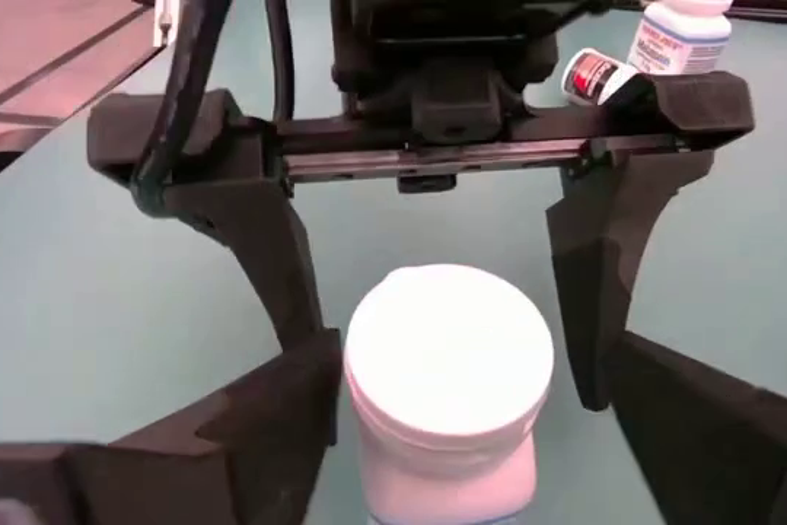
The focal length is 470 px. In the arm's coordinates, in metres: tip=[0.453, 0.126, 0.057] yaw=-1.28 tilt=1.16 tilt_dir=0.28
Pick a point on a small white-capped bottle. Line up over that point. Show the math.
Small white-capped bottle: at (682, 34)
Going straight down, the gripper lands at: (470, 344)
Error right in the image: about 0.145 m
Error up in the image: about 0.234 m
Image right, in the arm's axes = (cos(yaw), sin(yaw)) = (cos(-1.28), sin(-1.28)) = (0.287, -0.958)
Image up, in the arm's axes = (-sin(yaw), cos(yaw)) = (0.958, 0.287)
Move = error right * image right + error up * image up = 0.145 * (0.287, -0.958) + 0.234 * (0.958, 0.287) = (0.266, -0.072) m
New position = tip + move = (0.453, 0.126) + (0.266, -0.072) = (0.719, 0.054) m
Length of the move = sqrt(0.266^2 + (-0.072)^2) = 0.276 m
Already lined up (within 0.02 m)? 0.276 >= 0.02, so no
